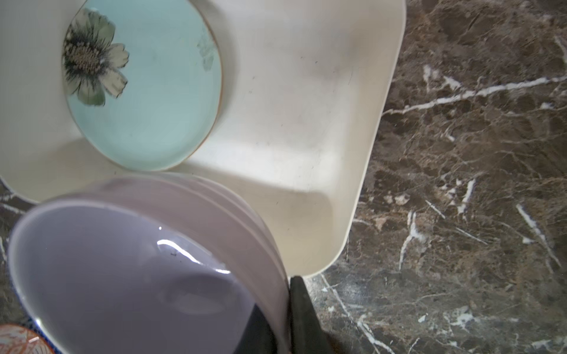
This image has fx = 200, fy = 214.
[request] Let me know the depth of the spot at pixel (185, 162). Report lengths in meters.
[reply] 0.257 meters.
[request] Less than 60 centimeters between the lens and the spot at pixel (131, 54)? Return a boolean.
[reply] True
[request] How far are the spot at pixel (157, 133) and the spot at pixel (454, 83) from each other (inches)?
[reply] 13.7 inches.
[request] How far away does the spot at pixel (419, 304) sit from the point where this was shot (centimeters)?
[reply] 24.9 centimeters.
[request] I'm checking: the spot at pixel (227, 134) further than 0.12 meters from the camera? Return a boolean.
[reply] True
